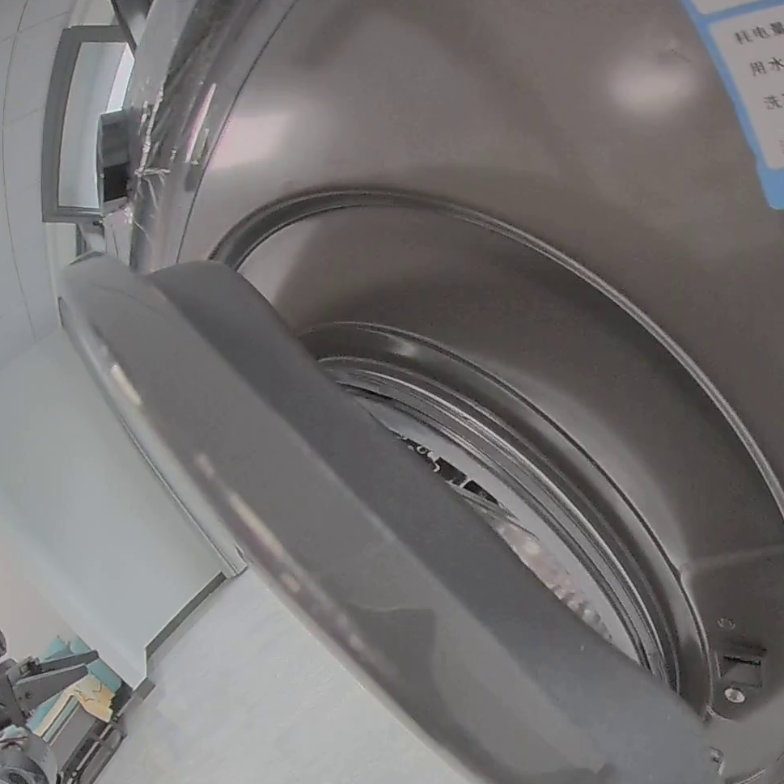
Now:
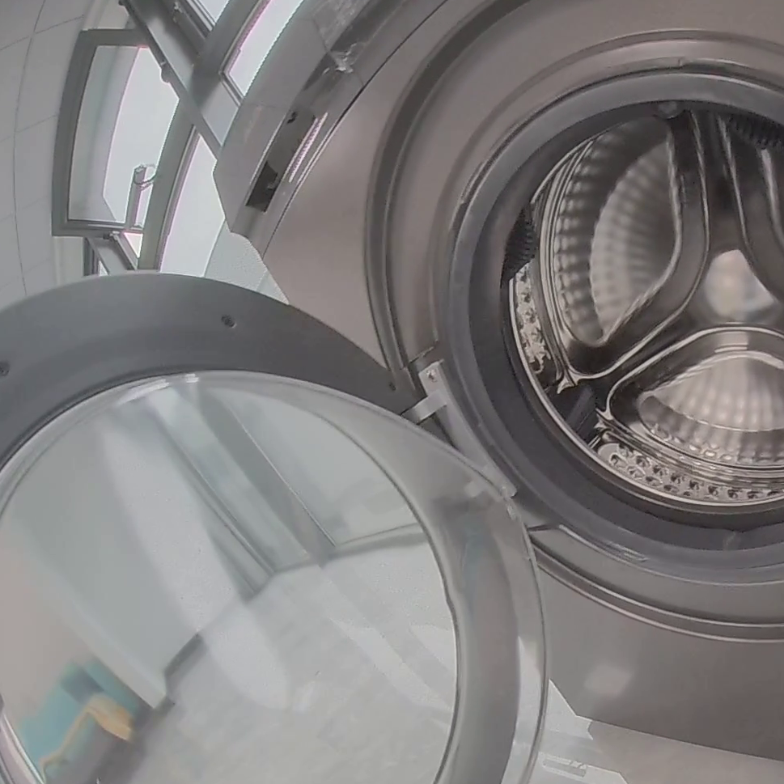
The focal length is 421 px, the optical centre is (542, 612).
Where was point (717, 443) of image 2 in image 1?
hidden
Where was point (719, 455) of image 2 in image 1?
hidden
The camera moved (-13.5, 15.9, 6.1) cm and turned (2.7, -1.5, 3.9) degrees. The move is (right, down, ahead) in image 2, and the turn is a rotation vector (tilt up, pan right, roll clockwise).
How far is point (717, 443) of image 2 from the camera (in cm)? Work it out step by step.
Match in image 1: hidden, so can't triangulate
Depth ≈ 46.6 cm
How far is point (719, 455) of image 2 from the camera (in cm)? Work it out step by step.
Match in image 1: hidden, so can't triangulate
Depth ≈ 45.9 cm
